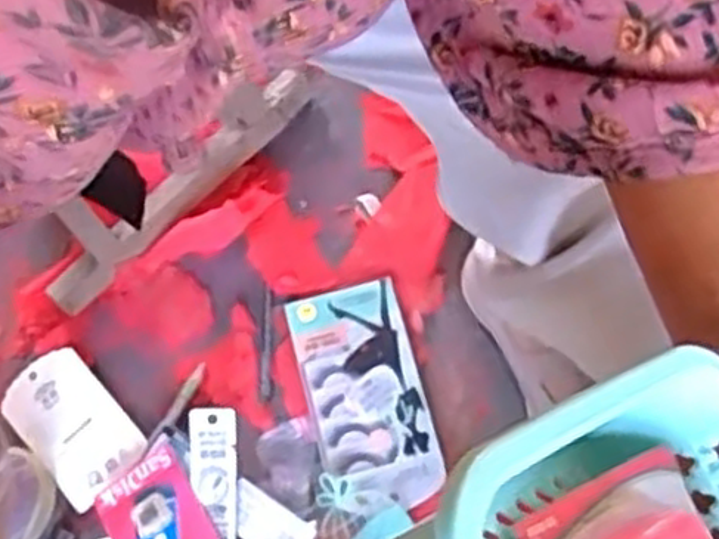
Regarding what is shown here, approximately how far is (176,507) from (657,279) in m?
0.503

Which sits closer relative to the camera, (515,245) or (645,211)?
(645,211)

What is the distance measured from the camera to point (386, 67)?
1.574 feet

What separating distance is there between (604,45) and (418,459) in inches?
19.47

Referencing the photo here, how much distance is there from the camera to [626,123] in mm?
309

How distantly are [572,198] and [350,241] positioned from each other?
41.8 cm

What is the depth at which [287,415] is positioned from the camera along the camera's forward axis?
2.578 ft

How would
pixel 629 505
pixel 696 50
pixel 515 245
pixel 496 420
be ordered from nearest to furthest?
pixel 629 505, pixel 696 50, pixel 515 245, pixel 496 420

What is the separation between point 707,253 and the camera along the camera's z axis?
303mm

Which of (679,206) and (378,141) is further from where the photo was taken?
(378,141)

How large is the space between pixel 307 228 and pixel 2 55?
62.1cm

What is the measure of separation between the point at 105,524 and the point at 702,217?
56.6 centimetres

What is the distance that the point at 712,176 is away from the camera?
303mm

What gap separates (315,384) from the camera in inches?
30.87

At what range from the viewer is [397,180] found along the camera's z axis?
0.842 meters

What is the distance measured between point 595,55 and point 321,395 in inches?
19.86

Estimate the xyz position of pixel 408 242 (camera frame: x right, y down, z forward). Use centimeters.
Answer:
(4.1, -2.3, 82.9)

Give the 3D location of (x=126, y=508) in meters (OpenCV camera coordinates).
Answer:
(-0.178, 0.183, 0.741)

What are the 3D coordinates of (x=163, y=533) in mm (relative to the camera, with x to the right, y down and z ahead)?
(-147, 197, 725)

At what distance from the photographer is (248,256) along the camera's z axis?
32.46 inches

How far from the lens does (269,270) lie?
817mm

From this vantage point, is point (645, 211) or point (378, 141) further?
point (378, 141)

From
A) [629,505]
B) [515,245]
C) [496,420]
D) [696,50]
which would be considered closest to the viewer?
[629,505]
